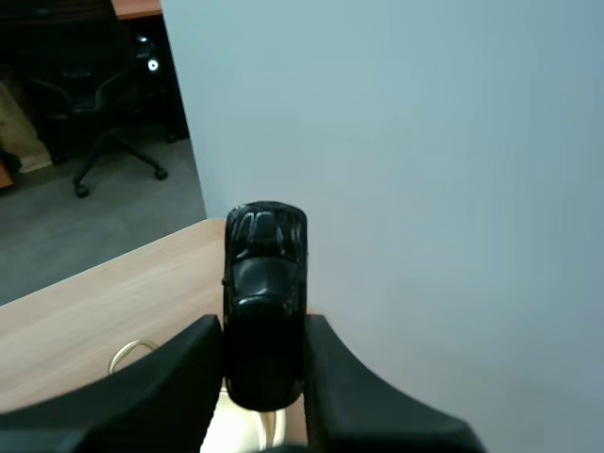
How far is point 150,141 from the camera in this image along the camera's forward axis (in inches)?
93.12

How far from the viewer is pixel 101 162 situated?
2.18 m

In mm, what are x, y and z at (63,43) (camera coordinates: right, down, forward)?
(-1215, -942, 1828)

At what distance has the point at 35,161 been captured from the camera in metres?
2.15

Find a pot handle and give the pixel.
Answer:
(132, 354)

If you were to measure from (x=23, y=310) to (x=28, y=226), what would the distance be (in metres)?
1.60

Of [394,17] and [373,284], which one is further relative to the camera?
[373,284]

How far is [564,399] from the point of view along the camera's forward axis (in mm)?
237

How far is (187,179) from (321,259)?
1786 mm

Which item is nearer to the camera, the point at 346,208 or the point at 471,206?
the point at 471,206

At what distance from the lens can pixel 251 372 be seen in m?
0.11

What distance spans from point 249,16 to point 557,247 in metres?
0.33

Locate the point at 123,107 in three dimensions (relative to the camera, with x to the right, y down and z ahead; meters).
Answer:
(-1.045, -0.711, 2.093)

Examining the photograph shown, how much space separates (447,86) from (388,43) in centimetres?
5.1

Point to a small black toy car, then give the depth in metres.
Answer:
(264, 303), 0.106 metres

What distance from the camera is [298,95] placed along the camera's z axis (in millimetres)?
341

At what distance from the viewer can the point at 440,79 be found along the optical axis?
0.21m

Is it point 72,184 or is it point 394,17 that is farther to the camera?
point 72,184

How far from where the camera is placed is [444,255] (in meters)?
0.27
